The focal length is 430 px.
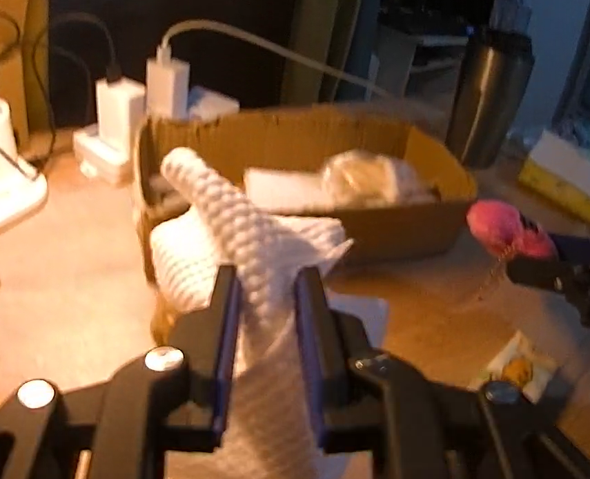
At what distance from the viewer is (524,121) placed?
1938 mm

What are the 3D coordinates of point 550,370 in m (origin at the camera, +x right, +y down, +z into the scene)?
(0.176, 0.096, 0.244)

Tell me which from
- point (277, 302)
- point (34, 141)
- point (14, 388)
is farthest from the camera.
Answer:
point (34, 141)

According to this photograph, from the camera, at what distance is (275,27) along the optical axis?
38.21 inches

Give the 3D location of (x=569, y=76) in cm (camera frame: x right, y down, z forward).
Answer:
(140.3, -74.8, 167.6)

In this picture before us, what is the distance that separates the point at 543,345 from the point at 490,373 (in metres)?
0.094

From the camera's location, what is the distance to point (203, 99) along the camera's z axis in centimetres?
46.3

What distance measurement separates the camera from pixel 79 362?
22.3 cm

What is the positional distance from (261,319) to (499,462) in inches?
3.02

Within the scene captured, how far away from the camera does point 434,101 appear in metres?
1.521

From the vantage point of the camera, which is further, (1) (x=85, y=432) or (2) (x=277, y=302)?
(2) (x=277, y=302)

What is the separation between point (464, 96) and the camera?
0.457 metres

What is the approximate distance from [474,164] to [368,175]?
228 mm

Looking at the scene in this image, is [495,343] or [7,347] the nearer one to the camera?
[7,347]

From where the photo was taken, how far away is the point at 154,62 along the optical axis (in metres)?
0.393

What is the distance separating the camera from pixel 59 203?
32.2 centimetres

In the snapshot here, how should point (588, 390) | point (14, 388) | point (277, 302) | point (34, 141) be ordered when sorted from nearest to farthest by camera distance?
point (277, 302) < point (14, 388) < point (588, 390) < point (34, 141)

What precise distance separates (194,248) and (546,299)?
33.4cm

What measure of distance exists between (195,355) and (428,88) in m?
1.532

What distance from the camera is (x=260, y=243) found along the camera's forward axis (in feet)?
0.406

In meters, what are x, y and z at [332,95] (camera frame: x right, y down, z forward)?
(0.105, -0.381, 1.080)

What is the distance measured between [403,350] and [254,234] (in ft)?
0.634

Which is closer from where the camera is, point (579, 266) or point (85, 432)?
point (85, 432)
